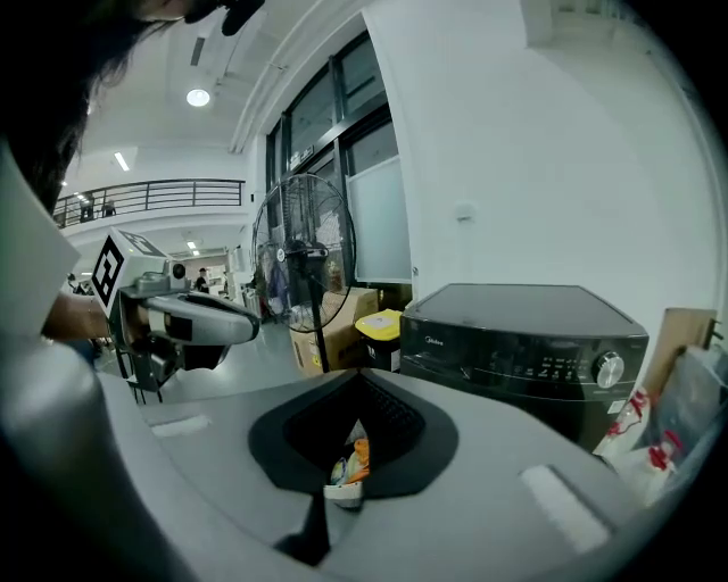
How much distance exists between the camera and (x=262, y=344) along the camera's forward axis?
2.106 metres

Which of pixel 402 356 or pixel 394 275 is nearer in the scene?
pixel 402 356

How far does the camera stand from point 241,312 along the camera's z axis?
5.62 inches

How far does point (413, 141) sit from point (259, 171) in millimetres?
3912

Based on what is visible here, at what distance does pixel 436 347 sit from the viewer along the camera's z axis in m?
0.374

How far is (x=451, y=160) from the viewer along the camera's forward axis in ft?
2.743

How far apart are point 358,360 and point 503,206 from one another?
1.531 m

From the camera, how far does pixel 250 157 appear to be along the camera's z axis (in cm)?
333.3

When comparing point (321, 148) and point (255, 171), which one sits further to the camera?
point (255, 171)

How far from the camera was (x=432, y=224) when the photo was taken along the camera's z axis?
1.016m

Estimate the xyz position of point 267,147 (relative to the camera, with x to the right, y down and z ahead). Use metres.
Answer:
(-2.241, -3.398, 3.203)

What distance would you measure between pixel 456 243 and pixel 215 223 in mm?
4956

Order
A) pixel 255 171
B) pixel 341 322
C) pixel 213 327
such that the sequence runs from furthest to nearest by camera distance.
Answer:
pixel 255 171 > pixel 341 322 > pixel 213 327

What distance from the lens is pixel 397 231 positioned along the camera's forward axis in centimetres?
156.8

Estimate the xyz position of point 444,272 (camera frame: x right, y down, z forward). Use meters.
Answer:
(0.538, -0.088, 1.025)

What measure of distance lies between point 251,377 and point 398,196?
7.365 ft

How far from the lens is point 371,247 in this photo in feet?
5.973

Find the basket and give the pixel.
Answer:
(346, 465)
